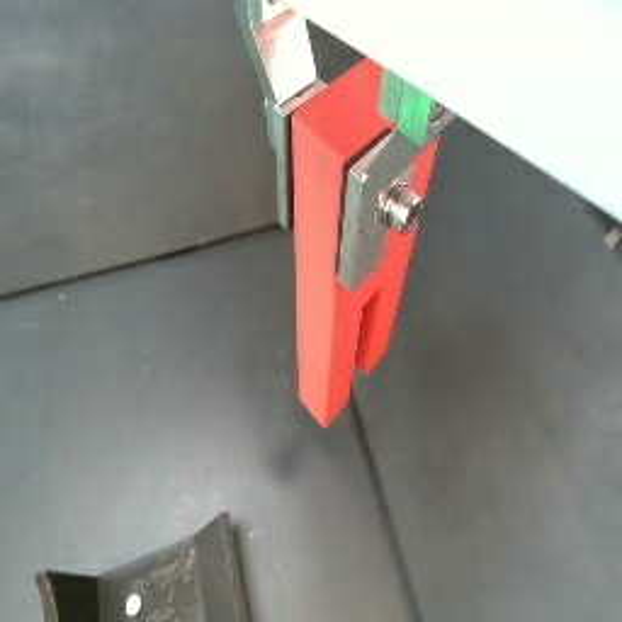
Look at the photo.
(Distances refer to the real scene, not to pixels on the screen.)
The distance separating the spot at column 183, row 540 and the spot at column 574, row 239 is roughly 12 inches.
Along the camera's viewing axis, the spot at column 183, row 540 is 11 inches out.
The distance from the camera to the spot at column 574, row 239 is 10 inches.
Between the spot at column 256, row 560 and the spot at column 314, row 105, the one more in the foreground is the spot at column 314, row 105.
